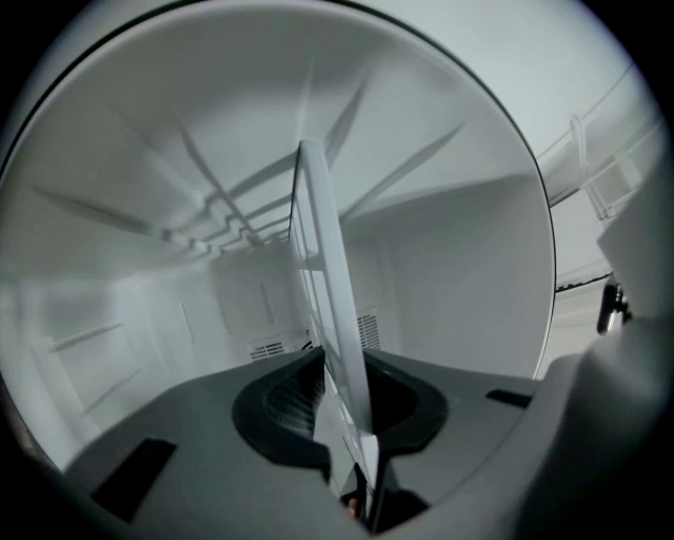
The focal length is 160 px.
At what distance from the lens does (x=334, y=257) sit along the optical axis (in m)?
0.06

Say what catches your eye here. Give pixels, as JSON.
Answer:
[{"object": "shelf", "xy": [329, 317]}]
